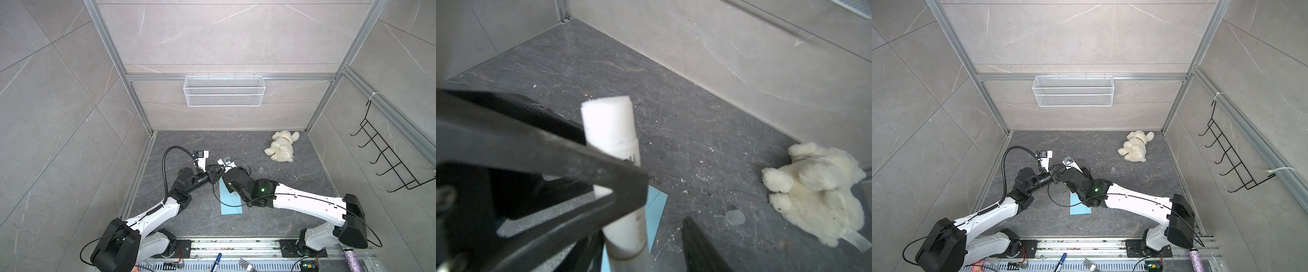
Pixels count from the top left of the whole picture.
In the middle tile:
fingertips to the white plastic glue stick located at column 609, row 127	0.063 metres
